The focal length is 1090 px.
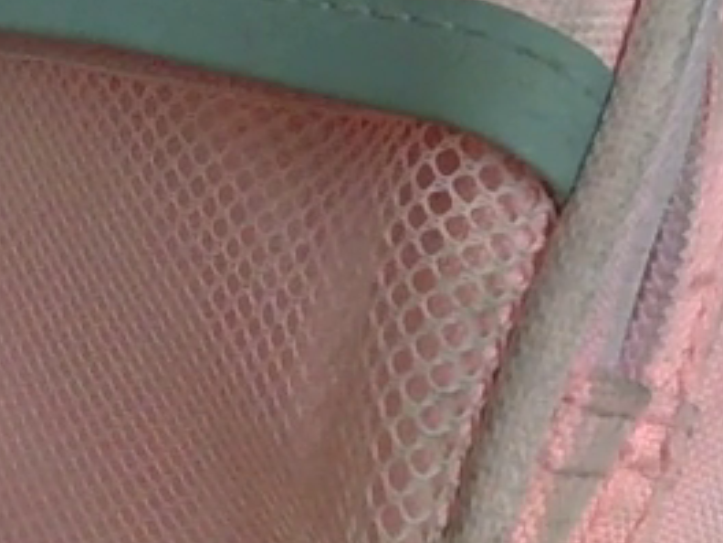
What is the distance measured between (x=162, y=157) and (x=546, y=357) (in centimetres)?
4.4

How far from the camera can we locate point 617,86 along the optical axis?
82 millimetres

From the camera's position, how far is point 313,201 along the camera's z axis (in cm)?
9.1

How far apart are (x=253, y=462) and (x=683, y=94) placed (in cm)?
4.6

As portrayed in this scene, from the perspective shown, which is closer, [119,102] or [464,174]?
[464,174]

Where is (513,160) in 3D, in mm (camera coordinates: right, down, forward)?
(11, -8, 81)

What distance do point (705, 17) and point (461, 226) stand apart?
25mm

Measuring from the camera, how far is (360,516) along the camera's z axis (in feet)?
0.263

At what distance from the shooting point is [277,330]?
92 millimetres

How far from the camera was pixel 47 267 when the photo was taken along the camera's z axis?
0.111m

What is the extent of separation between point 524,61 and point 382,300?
2.1 centimetres

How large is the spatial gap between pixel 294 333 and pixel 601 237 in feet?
0.088

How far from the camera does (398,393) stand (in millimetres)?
80

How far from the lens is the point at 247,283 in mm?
95

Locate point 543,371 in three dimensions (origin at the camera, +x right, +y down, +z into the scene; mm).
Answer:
(13, 7, 78)

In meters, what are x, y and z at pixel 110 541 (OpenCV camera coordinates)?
(-0.023, 0.025, 0.101)

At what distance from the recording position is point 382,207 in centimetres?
8.6

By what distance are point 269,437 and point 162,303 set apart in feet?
0.060

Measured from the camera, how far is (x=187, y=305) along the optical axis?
99 mm

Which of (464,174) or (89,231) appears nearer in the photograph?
(464,174)
